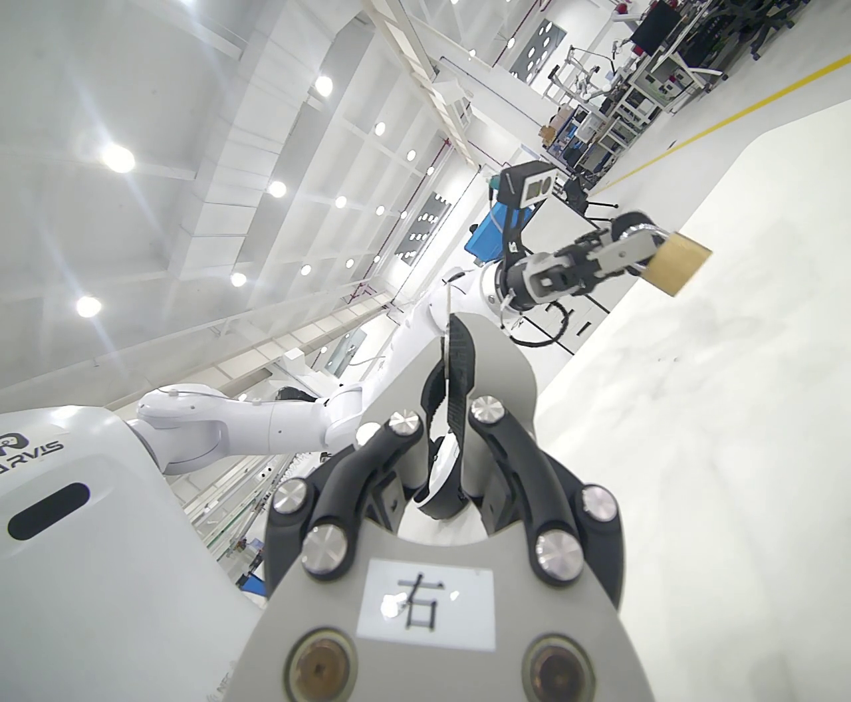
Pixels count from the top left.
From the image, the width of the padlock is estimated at 45mm.
